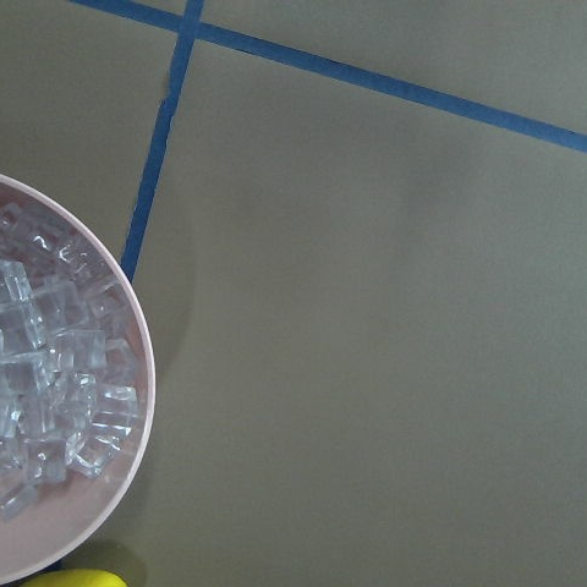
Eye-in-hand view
For my lab report, what is the width of the ice seen at (x=47, y=467)?
Approximately 2.1 cm.
